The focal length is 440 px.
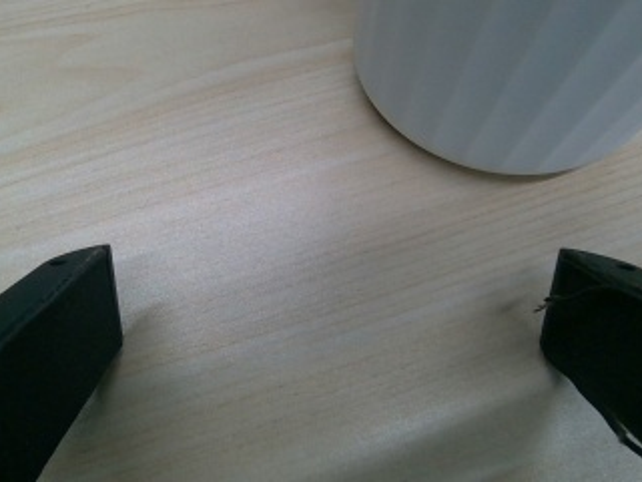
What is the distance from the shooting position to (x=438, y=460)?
0.089 metres

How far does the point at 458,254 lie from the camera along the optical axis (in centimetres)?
10.9

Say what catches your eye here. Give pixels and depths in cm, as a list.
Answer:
- cup (528, 81): 8.7 cm

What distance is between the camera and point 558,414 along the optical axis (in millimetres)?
93

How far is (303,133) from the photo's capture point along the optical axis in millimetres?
122

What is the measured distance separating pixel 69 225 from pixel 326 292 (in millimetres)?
67

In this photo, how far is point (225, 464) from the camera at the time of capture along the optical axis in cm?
8.5

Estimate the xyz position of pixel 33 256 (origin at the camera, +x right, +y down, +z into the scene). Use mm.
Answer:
(-71, 4, 102)

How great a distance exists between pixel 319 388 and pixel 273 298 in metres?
0.023

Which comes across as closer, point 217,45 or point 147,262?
point 147,262

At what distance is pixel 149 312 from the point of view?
9.8 centimetres

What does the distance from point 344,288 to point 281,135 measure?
0.155 ft

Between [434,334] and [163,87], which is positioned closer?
[434,334]

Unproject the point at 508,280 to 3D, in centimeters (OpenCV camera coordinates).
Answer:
(4.5, 0.9, 10.7)

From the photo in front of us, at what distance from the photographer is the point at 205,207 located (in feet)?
0.360

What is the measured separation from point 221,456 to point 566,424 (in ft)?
0.233

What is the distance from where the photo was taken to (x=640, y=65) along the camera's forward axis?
0.268ft

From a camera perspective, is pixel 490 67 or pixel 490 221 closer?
pixel 490 67
